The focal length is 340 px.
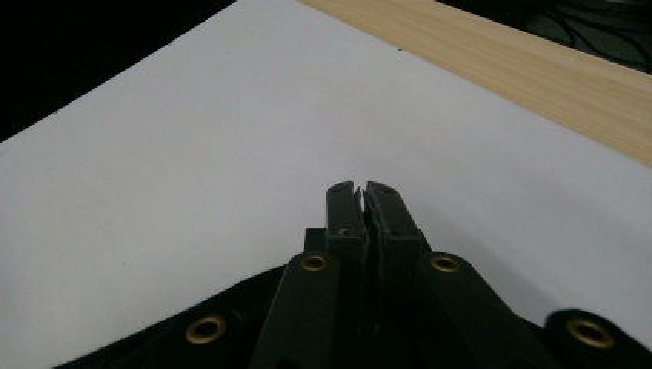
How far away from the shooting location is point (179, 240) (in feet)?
0.680

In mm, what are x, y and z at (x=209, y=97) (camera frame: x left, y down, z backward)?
(98, -73, -281)

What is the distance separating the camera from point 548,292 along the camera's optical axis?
15.2 centimetres

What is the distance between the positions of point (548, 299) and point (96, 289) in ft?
0.802

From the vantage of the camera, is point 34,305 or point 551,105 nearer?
point 34,305

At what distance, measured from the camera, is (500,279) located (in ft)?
0.521

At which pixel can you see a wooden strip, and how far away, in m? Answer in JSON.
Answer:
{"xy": [522, 69], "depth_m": 0.256}

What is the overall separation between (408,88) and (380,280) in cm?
19.0

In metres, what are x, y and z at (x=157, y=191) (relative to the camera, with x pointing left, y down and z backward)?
(0.118, 0.005, -0.234)

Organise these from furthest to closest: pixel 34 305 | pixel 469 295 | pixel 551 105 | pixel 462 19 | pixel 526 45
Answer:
pixel 462 19 > pixel 526 45 > pixel 551 105 > pixel 34 305 > pixel 469 295

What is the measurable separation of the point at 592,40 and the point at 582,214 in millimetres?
1363

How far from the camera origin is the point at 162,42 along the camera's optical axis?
1.198 feet

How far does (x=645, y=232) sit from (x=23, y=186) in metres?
0.408

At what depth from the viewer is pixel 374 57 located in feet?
0.873

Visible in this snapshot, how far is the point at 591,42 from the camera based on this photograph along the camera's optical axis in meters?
1.149

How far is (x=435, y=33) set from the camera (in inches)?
11.84

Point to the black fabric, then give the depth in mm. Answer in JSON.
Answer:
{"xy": [231, 315], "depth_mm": 59}

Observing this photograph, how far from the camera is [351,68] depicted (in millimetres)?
265

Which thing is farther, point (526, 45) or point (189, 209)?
point (526, 45)
